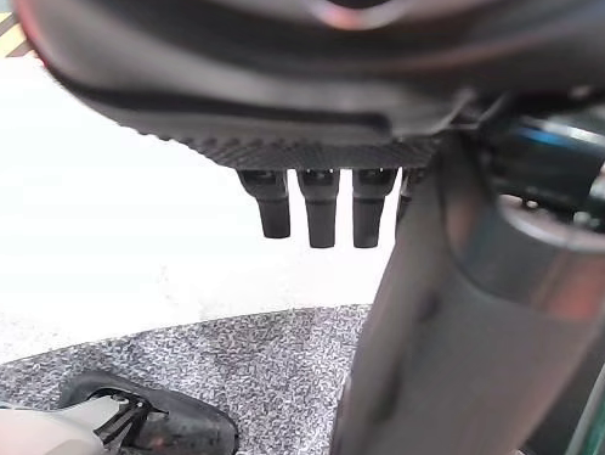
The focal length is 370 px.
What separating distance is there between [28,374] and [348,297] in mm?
382

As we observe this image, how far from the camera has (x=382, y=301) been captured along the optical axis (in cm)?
6.5

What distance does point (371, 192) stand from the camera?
0.512ft

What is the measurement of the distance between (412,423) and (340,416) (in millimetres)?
23

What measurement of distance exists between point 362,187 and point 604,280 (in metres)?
0.11

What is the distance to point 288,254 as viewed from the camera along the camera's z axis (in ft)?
1.71

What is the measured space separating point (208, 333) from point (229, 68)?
0.46 metres

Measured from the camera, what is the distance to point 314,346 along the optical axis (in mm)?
475

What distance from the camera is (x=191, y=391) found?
44.7 cm

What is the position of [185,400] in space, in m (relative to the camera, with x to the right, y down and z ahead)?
(-0.134, 0.201, 0.428)

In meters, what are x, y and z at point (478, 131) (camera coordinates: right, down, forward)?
(0.026, -0.014, 0.053)

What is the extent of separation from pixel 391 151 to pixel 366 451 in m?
0.06

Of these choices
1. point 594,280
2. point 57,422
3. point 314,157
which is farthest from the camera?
point 57,422

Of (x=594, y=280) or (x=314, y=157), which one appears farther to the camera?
(x=314, y=157)

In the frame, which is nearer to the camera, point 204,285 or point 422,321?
point 422,321

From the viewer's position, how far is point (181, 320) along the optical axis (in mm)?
476

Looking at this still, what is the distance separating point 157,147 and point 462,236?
0.56 meters

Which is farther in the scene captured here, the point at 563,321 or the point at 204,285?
the point at 204,285

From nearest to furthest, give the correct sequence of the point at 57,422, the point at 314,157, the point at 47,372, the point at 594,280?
1. the point at 594,280
2. the point at 314,157
3. the point at 57,422
4. the point at 47,372

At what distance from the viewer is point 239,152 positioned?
0.274ft

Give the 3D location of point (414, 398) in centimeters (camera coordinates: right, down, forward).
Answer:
(1.9, 2.9, 5.8)

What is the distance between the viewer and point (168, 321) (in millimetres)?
474

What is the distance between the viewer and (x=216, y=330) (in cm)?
47.3
